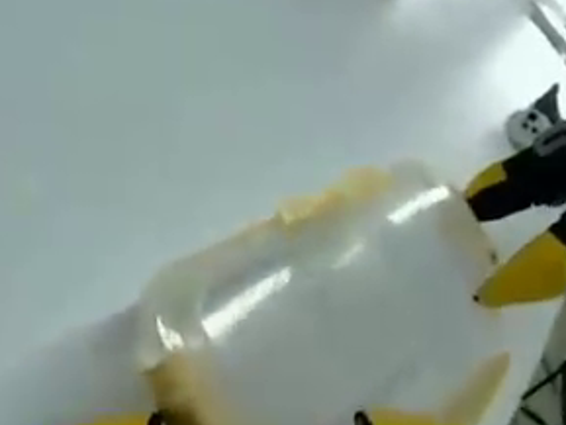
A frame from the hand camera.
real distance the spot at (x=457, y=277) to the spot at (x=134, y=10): 26.9 cm.
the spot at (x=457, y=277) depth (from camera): 18.8 cm.
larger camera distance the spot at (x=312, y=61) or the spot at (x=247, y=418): The spot at (x=312, y=61).
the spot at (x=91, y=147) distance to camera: 20.0 cm.
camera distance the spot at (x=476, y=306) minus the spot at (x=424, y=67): -26.8 cm.
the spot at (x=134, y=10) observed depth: 26.0 cm.
